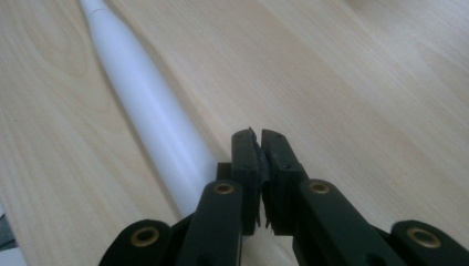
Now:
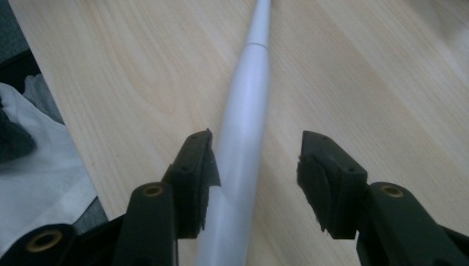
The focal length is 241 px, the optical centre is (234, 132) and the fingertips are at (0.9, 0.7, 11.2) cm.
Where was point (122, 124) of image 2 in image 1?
[24, 90]
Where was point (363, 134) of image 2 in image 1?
[283, 86]
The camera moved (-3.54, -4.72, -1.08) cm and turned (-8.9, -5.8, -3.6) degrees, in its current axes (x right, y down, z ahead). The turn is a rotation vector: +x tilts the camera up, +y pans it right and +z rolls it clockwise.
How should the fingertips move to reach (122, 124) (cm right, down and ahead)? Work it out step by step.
Same point in image 1: (24, 90)
Lens distortion: small
With the camera's turn undone = (24, 90) rotated by (8.9, 5.8, 3.6) degrees = (60, 43)
Disparity in y = 43 − 124 = -81 px
Pixels from centre = 43 − 132 = -89 px
Depth = (focal length × move down − pixels from centre × move ahead) ÷ disparity = (241 × (-4.72) − (-89) × (-1.08)) ÷ (-81) = (-1137.52 − 96.12) ÷ (-81) = -1233.64 ÷ (-81) = 15.2 cm
Right of the camera = (x − centre x) × depth ÷ focal length = (122 − 234) × 15.2 ÷ 241 = -7.1 cm
Down from the camera = (y − centre y) × depth ÷ focal length = (124 − 132) × 15.2 ÷ 241 = -0.5 cm
From the fingertips = (right, down, depth) − fingertips = (-7.1, -0.5, 15.2) − (0.9, 0.7, 11.2) = (-8.0, -1.2, 4.0) cm
Between the fingers? no
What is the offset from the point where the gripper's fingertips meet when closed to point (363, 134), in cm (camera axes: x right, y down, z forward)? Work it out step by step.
Same point in image 1: (283, 86)
Lens distortion: small
With the camera's turn undone = (283, 86) rotated by (8.9, 5.8, 3.6) degrees = (316, 48)
Disparity in y = 48 − 134 = -86 px
Pixels from centre = 48 − 132 = -84 px
Depth = (focal length × move down − pixels from centre × move ahead) ÷ disparity = (241 × (-4.72) − (-84) × (-1.08)) ÷ (-86) = (-1137.52 − 90.72) ÷ (-86) = -1228.24 ÷ (-86) = 14.3 cm
Right of the camera = (x − centre x) × depth ÷ focal length = (363 − 234) × 14.3 ÷ 241 = 7.7 cm
Down from the camera = (y − centre y) × depth ÷ focal length = (134 − 132) × 14.3 ÷ 241 = 0.1 cm
From the fingertips = (right, down, depth) − fingertips = (7.7, 0.1, 14.3) − (0.9, 0.7, 11.2) = (6.8, -0.6, 3.1) cm
Between the fingers? no
